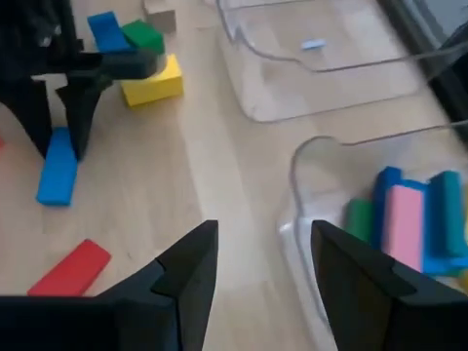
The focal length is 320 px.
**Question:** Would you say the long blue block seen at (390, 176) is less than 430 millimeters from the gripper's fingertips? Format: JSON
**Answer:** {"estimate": true}

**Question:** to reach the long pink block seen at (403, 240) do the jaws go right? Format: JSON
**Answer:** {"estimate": true}

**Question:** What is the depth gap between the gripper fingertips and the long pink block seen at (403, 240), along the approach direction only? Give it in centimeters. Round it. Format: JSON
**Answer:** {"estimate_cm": 12}

